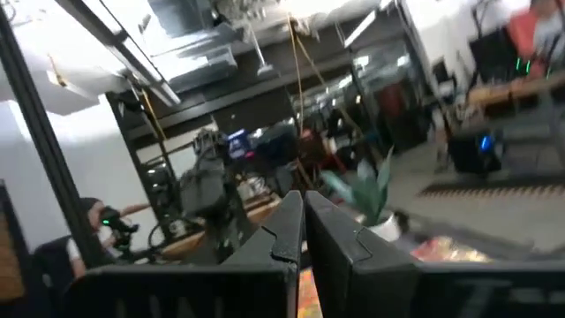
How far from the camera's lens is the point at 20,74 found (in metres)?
0.560

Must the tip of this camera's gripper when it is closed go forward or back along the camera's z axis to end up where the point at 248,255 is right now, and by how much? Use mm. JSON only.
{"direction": "back", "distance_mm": 48}

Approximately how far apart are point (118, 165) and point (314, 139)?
2646 millimetres

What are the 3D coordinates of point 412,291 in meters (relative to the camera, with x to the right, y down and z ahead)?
(0.017, 0.017, 0.036)

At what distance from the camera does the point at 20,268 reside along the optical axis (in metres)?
2.225

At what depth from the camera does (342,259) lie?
2.45 inches

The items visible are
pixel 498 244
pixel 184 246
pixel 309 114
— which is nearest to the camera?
pixel 498 244

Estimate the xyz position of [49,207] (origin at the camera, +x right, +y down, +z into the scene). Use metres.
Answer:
(-2.239, 0.489, 2.765)

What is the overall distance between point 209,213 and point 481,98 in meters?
3.589

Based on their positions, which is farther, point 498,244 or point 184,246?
point 184,246

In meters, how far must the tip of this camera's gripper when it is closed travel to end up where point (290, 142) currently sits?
4.254

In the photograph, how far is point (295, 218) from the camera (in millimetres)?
81

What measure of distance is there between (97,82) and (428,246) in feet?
12.866

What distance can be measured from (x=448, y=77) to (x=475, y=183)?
1.661m

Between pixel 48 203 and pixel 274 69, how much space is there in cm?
330.0

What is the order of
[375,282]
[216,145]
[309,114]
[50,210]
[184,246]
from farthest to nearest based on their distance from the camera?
[309,114], [50,210], [184,246], [216,145], [375,282]

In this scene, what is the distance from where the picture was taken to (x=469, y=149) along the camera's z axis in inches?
128.09

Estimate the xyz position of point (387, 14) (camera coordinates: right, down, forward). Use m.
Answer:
(1.763, -2.329, 4.678)

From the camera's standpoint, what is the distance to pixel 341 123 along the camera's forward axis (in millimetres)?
4595

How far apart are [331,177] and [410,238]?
24.2cm

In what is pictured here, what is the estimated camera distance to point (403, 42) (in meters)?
4.722

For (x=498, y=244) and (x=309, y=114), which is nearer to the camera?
(x=498, y=244)

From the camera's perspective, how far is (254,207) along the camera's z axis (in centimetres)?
188.8

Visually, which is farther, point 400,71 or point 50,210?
point 400,71

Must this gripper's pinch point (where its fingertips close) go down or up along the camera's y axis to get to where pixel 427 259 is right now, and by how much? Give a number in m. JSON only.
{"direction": "down", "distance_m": 0.153}

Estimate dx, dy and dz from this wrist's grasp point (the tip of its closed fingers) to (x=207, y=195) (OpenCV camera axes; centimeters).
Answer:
(-11.2, 3.5, 28.9)

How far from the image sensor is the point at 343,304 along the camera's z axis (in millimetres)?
63
